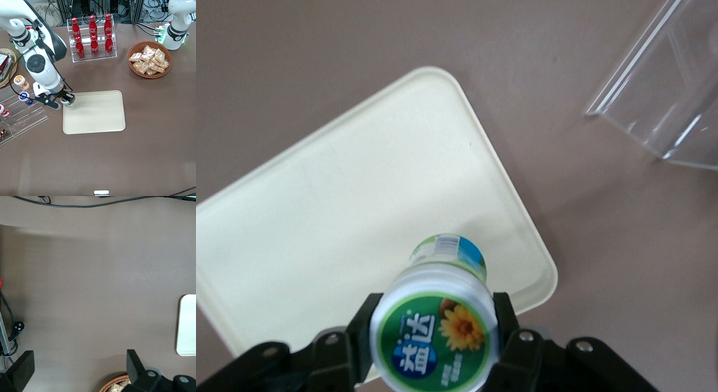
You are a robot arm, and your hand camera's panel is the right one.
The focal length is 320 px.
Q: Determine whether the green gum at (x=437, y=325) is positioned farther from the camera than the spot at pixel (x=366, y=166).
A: nope
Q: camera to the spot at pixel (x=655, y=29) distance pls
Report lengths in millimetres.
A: 284 millimetres
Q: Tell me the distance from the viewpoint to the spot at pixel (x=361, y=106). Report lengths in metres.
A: 0.312 metres
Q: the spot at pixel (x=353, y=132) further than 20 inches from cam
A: nope
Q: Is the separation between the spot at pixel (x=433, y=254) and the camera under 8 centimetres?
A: nope
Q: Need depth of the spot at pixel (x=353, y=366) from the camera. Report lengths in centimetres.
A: 10.6 centimetres
